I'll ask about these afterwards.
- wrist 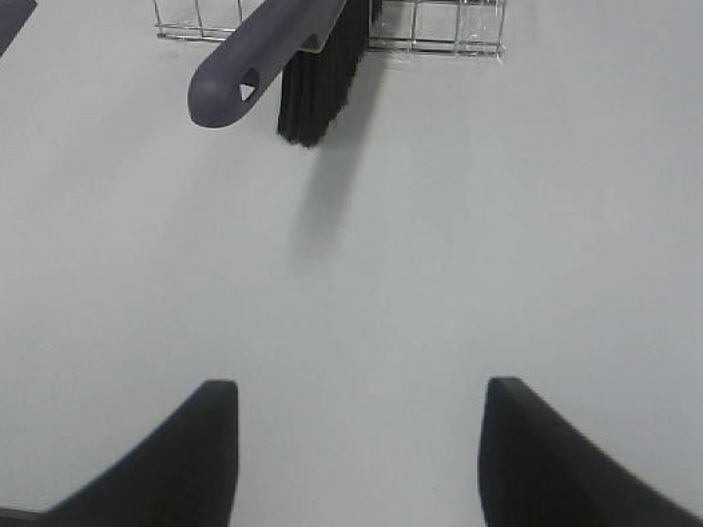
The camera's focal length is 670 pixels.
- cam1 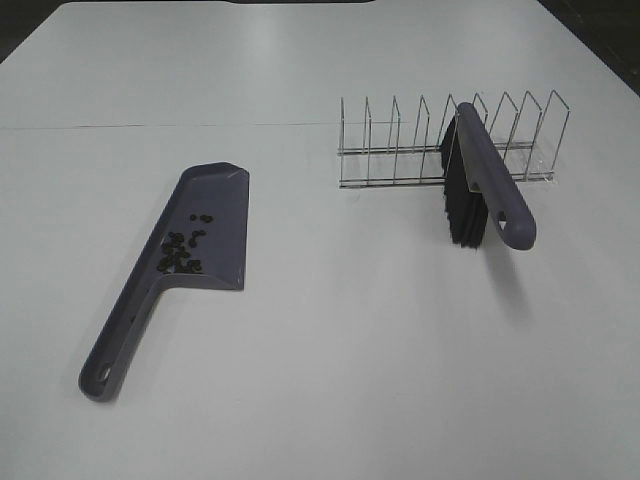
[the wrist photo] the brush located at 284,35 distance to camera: 37.0 cm
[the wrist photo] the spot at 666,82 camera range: 54.4 cm
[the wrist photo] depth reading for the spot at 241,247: 44.4 cm
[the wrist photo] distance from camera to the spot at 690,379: 38.2 cm
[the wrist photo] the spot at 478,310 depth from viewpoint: 41.2 cm
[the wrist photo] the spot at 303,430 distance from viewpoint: 36.7 cm
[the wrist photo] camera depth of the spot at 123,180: 48.4 cm
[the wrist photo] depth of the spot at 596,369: 38.7 cm
